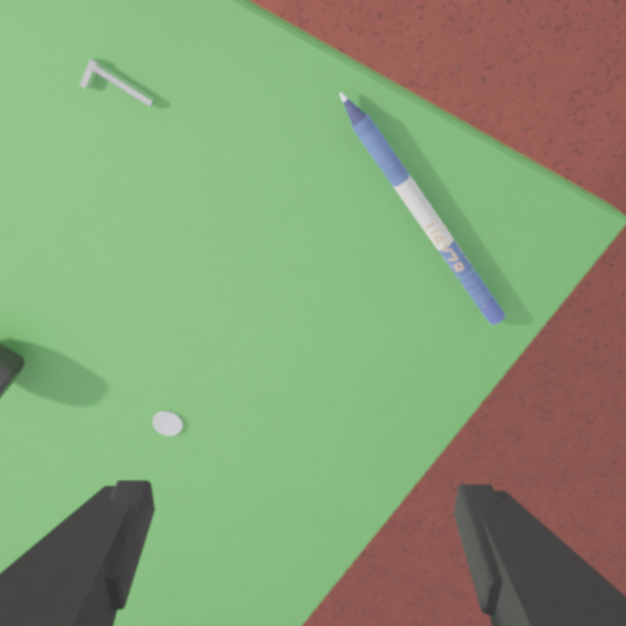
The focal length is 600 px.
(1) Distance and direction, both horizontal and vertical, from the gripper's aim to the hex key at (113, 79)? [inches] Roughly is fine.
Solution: That's 4 in left and 2 in up.
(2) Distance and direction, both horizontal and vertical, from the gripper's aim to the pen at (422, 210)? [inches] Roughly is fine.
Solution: That's 2 in right and 0 in up.
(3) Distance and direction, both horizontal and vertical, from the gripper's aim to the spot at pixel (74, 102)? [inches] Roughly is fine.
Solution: That's 4 in left and 2 in up.
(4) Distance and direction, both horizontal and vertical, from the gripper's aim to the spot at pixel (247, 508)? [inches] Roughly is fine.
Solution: That's 2 in left and 8 in down.
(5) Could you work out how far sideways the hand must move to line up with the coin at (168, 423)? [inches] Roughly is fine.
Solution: 3 in left or so.
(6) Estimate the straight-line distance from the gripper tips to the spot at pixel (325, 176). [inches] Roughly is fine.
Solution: Estimated at 8 in.
